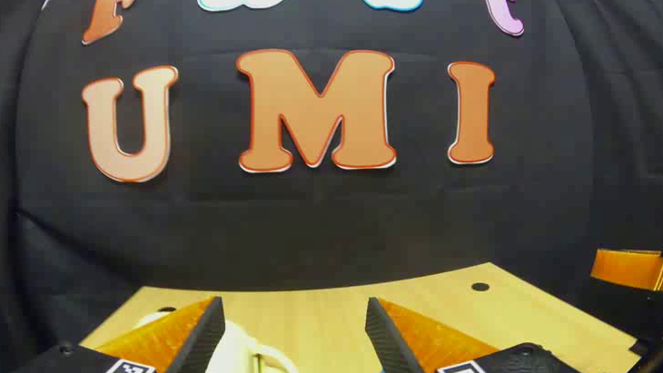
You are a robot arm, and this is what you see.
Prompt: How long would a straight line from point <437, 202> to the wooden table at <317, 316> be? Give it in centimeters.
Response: About 46.3 cm, straight-line.

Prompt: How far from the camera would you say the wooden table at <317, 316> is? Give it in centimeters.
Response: The depth is 71.1 cm.

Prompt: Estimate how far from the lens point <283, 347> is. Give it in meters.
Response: I'd say 0.580 m.

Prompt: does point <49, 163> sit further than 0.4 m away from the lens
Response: yes

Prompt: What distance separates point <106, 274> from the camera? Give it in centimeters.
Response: The depth is 64.6 cm.

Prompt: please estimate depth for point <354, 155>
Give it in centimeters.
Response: That's 64.9 cm.

